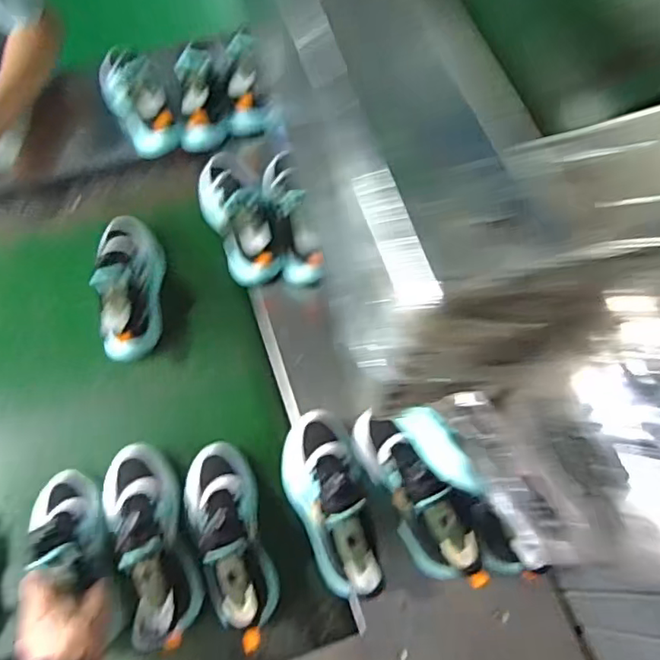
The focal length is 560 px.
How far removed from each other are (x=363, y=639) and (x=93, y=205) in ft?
2.500

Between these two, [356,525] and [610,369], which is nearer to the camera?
[610,369]

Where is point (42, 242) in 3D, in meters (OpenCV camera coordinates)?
(-0.462, -0.141, 0.895)

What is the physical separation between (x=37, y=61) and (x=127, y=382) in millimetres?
540

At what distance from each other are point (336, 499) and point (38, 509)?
15.20 inches

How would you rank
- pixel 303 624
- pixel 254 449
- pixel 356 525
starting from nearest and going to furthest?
pixel 356 525
pixel 303 624
pixel 254 449

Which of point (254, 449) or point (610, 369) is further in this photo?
point (254, 449)

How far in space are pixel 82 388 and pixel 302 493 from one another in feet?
1.222

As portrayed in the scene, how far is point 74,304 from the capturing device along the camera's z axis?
86.0cm

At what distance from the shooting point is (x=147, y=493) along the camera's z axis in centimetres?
69.2

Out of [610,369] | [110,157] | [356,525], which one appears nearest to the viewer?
[610,369]

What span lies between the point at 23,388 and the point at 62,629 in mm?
398

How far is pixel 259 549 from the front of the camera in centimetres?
69.0

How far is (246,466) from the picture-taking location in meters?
0.738

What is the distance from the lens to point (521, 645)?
0.676 m

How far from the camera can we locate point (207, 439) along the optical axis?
0.783 m

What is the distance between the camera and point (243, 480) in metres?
0.711

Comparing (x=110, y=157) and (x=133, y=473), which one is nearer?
(x=133, y=473)

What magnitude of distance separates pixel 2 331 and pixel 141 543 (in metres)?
0.436

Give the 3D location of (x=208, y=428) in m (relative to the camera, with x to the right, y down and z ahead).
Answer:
(-0.170, 0.138, 0.789)

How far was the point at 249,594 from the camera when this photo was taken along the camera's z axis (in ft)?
2.029

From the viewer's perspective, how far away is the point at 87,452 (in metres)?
0.775

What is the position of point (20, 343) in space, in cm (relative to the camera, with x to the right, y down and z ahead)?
(-46.7, 2.0, 84.0)
